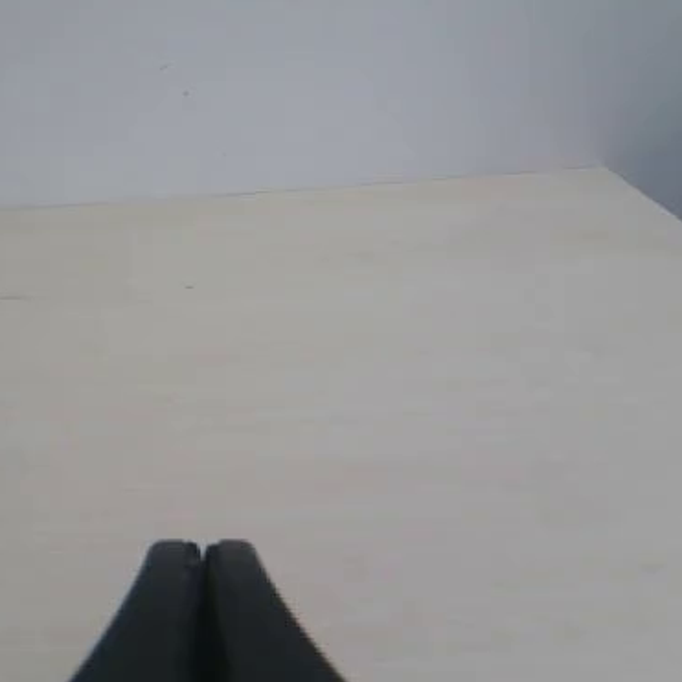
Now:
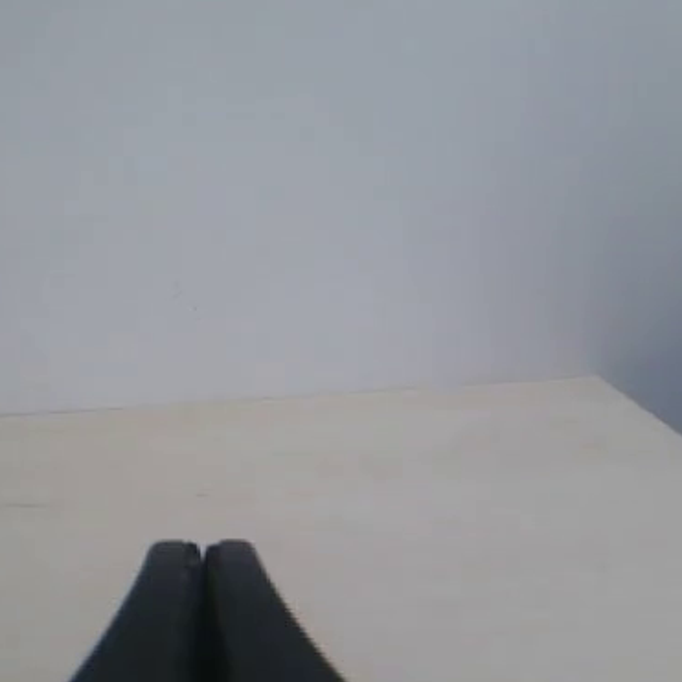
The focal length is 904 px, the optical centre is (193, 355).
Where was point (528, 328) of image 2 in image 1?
[536, 113]
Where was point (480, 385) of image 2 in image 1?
[481, 175]
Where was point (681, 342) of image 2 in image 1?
out of view
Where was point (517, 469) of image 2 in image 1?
[515, 258]
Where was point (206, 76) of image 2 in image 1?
out of view
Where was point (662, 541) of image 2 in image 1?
[659, 326]
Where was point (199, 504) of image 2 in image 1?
[187, 295]
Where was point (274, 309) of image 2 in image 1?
[268, 92]
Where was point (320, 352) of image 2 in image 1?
[315, 140]
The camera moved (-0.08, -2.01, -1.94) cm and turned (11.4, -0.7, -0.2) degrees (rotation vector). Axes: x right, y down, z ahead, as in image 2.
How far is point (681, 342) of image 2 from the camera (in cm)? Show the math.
Match in image 1: out of view, so can't triangulate
Depth by eye ≈ 73.5 cm
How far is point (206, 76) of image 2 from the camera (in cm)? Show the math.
Match in image 1: out of view, so can't triangulate
Depth by eye ≈ 62.2 cm
